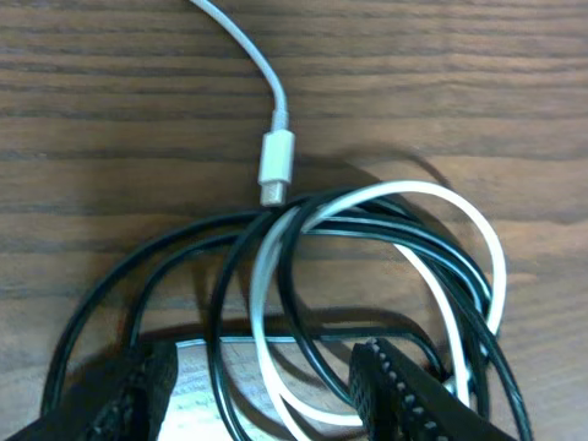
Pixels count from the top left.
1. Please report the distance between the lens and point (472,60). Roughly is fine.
0.16 m
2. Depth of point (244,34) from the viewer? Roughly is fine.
0.13 m
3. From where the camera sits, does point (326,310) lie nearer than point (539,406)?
Yes
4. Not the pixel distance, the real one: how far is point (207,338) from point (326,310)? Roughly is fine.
0.04 m
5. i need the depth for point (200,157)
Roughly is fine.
0.13 m
